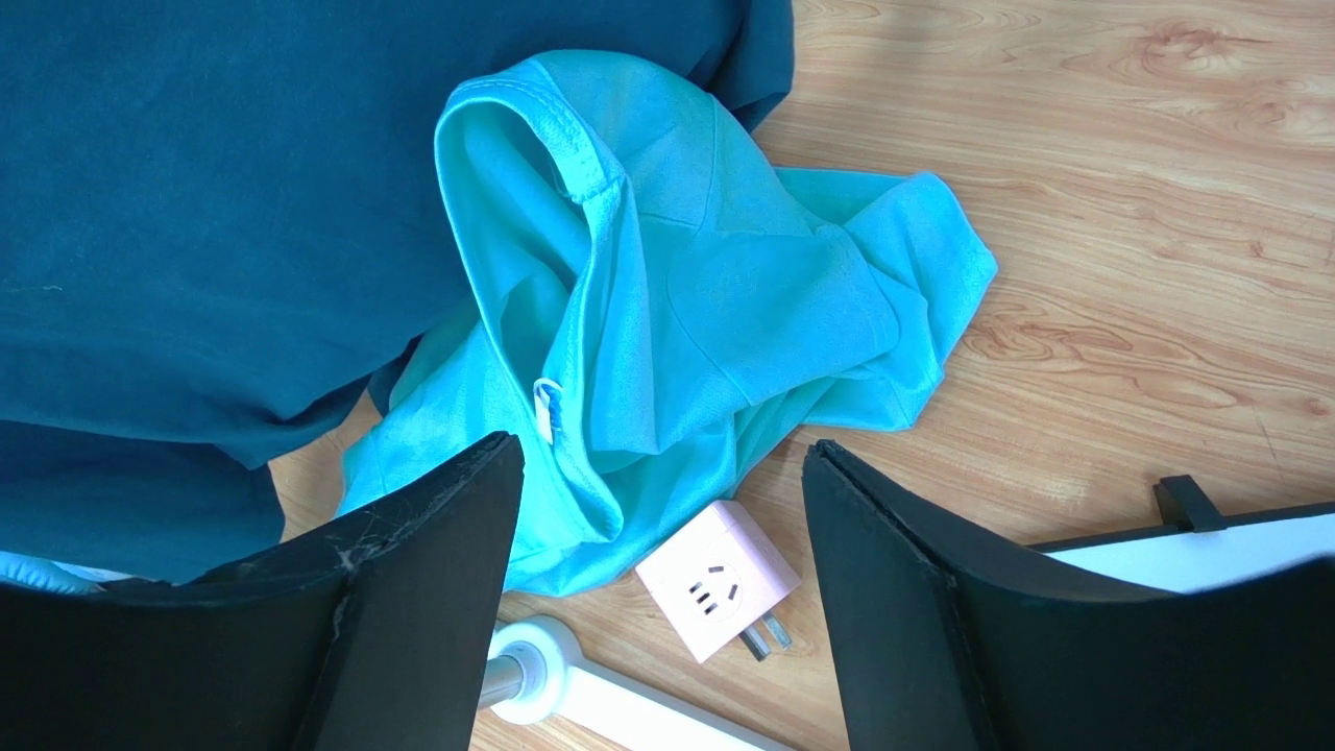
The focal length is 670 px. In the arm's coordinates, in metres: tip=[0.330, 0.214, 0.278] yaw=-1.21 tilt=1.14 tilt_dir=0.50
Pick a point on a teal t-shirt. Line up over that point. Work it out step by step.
Teal t-shirt: pixel (689, 297)
Going straight down, the gripper lands at: (797, 504)
Error right in the image ≈ -0.034 m
Error up in the image ≈ 0.094 m
Image right, in the arm's axes = (cos(yaw), sin(yaw)) = (cos(-1.21), sin(-1.21)) = (0.353, -0.936)
Image up, in the arm's axes = (-sin(yaw), cos(yaw)) = (0.936, 0.353)
Move = error right × image right + error up × image up = -0.034 × (0.353, -0.936) + 0.094 × (0.936, 0.353) = (0.076, 0.065) m
Goal = tip + move = (0.330, 0.214) + (0.076, 0.065) = (0.406, 0.279) m
Length of the move = √(0.076² + 0.065²) = 0.100 m
Lined up already (within 0.02 m)? 0.100 ≥ 0.02, so no
